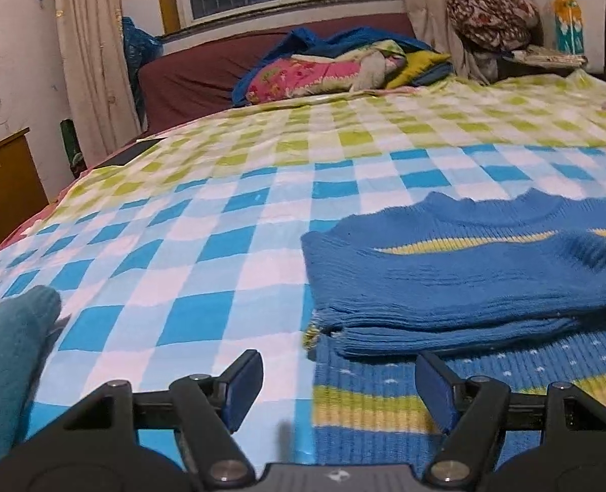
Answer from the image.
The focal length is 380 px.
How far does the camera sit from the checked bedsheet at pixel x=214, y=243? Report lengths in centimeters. about 37.8 cm
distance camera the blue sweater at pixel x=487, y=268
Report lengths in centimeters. about 23.2 cm
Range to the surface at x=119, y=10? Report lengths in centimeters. about 175.0 cm
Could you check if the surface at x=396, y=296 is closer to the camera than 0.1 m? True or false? false
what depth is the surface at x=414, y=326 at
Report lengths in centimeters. about 20.3 cm
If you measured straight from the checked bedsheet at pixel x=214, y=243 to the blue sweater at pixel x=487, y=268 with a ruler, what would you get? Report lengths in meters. about 0.259 m
